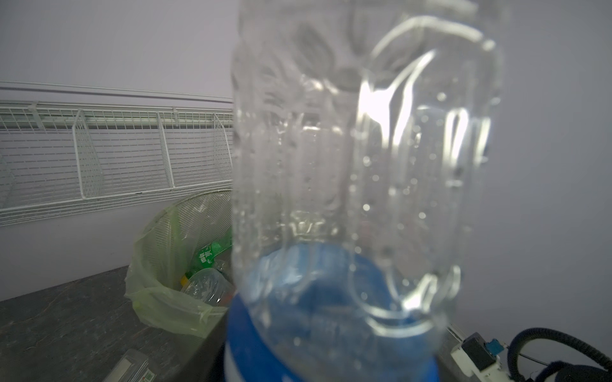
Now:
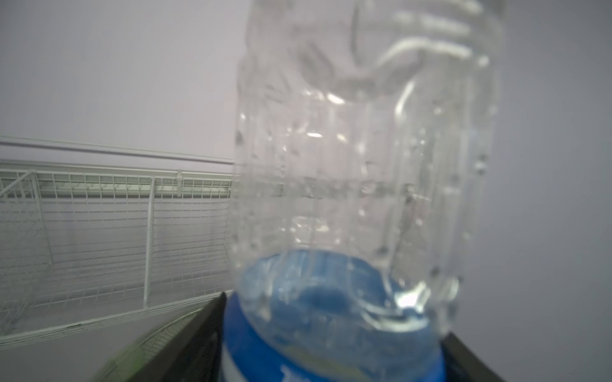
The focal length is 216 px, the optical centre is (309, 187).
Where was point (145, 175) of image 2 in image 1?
[151, 111]
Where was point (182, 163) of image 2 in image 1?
[175, 101]
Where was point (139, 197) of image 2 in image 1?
[150, 127]
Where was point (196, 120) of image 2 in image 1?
[181, 66]
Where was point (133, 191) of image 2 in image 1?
[145, 122]
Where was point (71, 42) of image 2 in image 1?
[83, 11]
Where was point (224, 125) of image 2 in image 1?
[202, 69]
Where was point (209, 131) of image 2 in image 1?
[192, 75]
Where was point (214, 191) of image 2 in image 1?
[202, 122]
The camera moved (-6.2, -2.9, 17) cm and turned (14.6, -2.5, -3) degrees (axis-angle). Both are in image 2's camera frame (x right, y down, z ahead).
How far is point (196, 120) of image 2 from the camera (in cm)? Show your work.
Match in image 1: (181, 66)
Lens distortion: small, but non-square pixels can throw off triangulation
Estimated depth ~ 33.0 cm
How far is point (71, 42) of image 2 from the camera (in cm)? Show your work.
Match in image 1: (83, 11)
Lens distortion: small, but non-square pixels can throw off triangulation
Estimated depth ~ 24.3 cm
